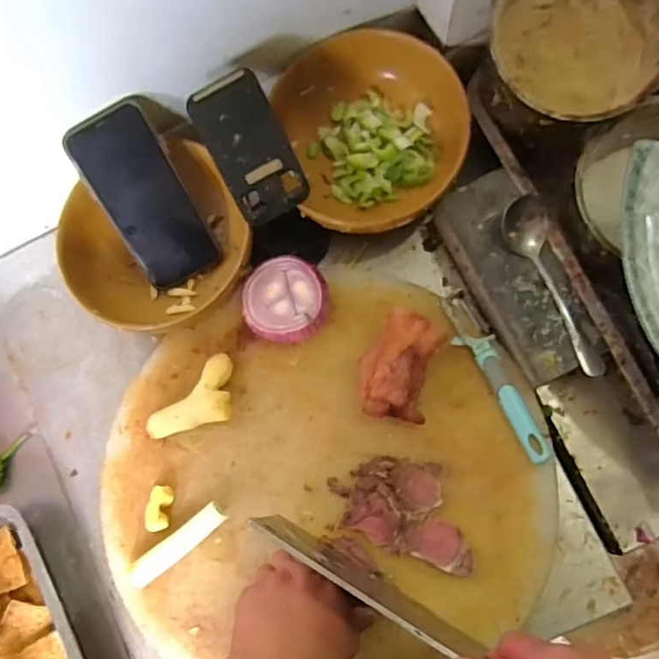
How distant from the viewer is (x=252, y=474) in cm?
53.1

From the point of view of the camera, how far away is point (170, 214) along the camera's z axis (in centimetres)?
56.3

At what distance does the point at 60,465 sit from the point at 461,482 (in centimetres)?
40.4

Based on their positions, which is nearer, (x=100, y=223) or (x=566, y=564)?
(x=566, y=564)

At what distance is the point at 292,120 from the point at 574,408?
0.40 m

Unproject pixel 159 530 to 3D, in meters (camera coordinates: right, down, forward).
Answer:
(-0.163, 0.193, 0.510)

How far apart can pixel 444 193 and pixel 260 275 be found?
0.618 feet

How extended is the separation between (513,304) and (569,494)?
7.44 inches

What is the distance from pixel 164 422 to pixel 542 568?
1.234 feet

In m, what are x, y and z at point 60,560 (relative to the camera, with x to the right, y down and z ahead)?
(-0.274, 0.235, 0.536)

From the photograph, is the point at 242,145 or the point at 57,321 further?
the point at 57,321

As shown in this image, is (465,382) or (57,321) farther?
(57,321)

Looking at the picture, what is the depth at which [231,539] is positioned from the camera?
51.0cm

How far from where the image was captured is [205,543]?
0.51 meters

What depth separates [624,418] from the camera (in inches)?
21.46

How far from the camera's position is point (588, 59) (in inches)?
22.06

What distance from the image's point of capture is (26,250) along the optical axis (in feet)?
2.03

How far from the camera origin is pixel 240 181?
523mm

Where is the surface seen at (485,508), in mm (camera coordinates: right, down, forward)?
(145, 168, 506)

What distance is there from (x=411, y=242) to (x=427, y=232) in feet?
0.06

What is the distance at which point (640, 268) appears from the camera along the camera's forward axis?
1.524 feet
